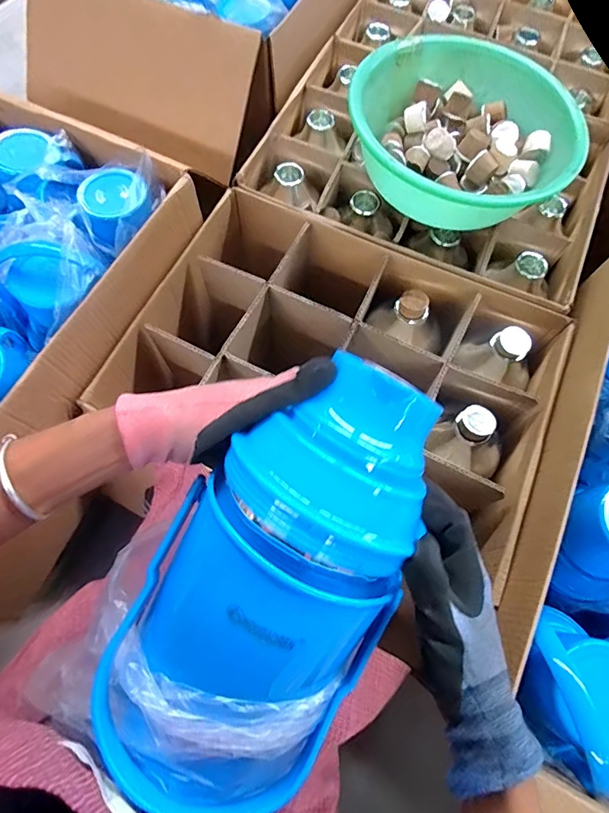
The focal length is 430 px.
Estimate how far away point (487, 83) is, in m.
0.653
